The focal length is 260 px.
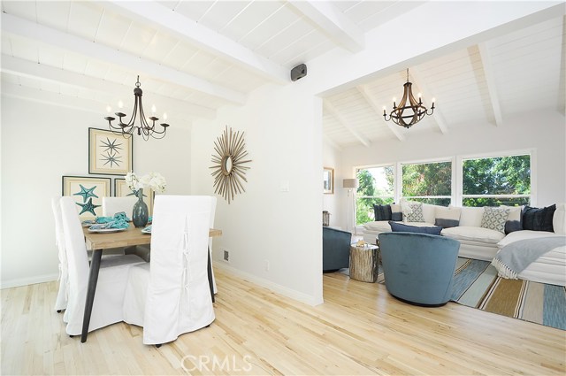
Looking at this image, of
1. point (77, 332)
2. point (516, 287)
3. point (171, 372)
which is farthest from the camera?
point (516, 287)

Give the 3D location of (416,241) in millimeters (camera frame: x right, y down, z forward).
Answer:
(1258, 498, 2469)

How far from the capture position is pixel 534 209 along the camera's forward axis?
4.30 meters

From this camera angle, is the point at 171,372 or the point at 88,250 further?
the point at 88,250

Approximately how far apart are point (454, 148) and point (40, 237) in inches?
281

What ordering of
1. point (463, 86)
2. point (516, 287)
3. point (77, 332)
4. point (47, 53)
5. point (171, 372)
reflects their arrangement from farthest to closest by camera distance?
point (463, 86), point (516, 287), point (47, 53), point (77, 332), point (171, 372)

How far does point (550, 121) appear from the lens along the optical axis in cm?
454

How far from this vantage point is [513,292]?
2.87 metres

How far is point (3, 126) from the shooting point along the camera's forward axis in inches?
119

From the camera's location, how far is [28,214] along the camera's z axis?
317cm

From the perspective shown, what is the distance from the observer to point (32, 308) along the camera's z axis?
95.4 inches

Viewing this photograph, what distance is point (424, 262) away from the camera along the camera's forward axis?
2443mm

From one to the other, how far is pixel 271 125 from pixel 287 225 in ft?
3.88

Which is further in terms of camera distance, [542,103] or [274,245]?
[542,103]

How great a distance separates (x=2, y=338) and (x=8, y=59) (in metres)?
2.39

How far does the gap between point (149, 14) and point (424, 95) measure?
4187 millimetres

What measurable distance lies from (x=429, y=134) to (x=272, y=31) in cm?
500

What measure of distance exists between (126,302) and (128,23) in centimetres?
223

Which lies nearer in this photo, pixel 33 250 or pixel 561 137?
pixel 33 250

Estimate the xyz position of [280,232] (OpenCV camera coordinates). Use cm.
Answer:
(-2, 49, 293)

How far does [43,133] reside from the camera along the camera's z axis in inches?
128

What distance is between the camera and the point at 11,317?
2.24m

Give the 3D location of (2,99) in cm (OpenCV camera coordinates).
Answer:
(-324, -102, 303)
